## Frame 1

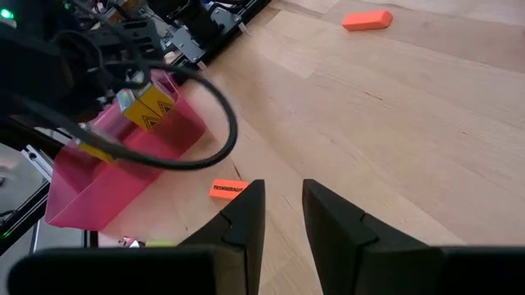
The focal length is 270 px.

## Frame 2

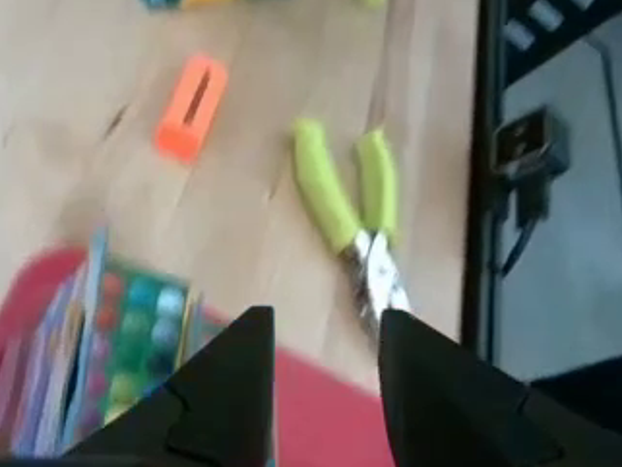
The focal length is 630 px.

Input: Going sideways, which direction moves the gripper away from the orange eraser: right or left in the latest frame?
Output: right
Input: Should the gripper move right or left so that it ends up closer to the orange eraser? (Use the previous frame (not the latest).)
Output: right
